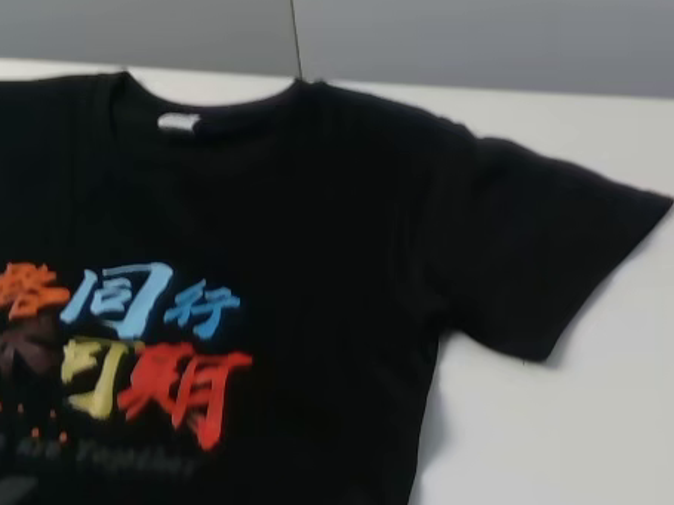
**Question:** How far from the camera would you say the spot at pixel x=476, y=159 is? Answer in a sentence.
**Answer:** It's about 24.3 inches away.

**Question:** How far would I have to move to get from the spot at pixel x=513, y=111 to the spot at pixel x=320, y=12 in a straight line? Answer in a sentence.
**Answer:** The distance is about 8.4 inches.

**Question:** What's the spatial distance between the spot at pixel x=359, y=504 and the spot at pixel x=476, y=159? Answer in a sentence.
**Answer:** They're about 10.8 inches apart.

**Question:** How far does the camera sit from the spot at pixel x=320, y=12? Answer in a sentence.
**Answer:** It's about 30.9 inches away.

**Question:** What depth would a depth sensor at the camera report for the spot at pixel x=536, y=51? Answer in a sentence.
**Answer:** It's about 29.8 inches away.

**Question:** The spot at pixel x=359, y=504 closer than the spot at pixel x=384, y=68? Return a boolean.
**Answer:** True

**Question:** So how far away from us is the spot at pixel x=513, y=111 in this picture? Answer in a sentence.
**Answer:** It's 26.2 inches away.

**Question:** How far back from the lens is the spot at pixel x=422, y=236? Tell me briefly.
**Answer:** Looks like 22.5 inches.

